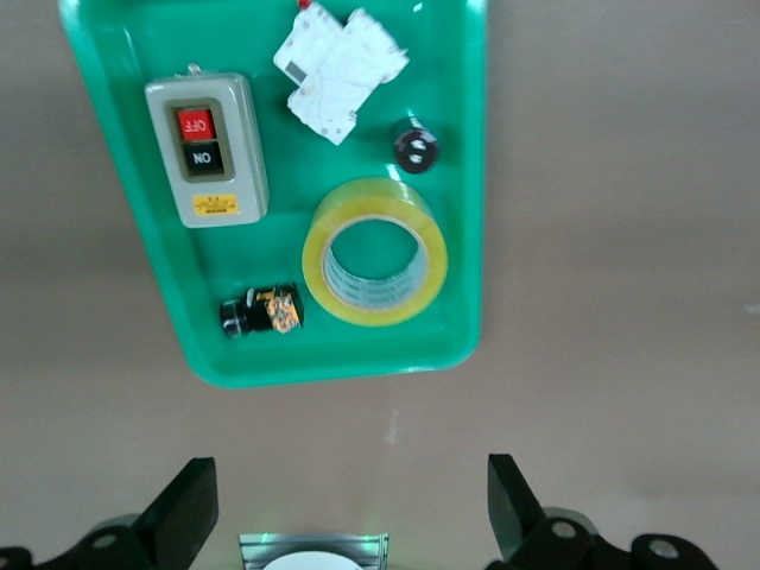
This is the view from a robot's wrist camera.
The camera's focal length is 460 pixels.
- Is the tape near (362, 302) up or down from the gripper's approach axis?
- For pointing at the tape near (362, 302), the required vertical shift in the gripper's frame is up.
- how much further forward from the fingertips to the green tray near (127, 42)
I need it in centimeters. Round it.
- 16 cm or so.
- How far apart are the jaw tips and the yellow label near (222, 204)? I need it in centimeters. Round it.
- 22 cm.
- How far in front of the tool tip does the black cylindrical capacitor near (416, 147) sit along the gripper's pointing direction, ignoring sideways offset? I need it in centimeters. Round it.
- Roughly 16 cm ahead of the tips.
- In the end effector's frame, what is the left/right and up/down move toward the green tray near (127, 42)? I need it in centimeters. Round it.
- The alignment correction needed for the green tray near (127, 42) in the gripper's own frame is 16 cm to the left and 22 cm up.
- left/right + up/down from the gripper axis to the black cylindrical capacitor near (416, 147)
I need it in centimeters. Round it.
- Go 3 cm to the right and 14 cm up.
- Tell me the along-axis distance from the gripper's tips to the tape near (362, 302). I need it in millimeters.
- Around 220 mm to go.
